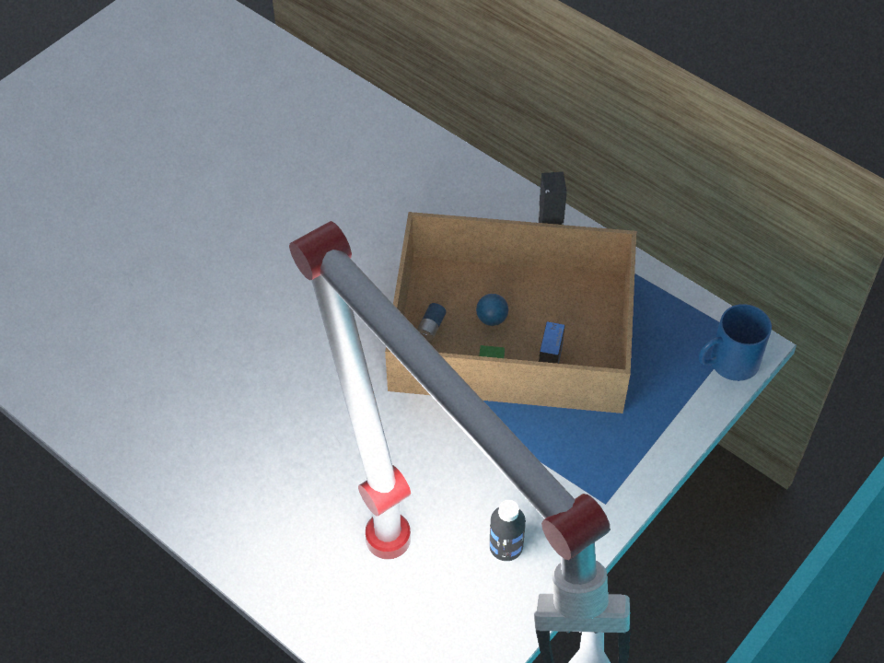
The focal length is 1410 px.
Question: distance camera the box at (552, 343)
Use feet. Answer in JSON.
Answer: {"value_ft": 7.8}

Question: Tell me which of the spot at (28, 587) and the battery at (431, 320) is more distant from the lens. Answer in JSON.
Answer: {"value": "spot at (28, 587)"}

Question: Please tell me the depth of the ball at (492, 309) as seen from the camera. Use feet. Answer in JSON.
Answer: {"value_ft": 8.0}

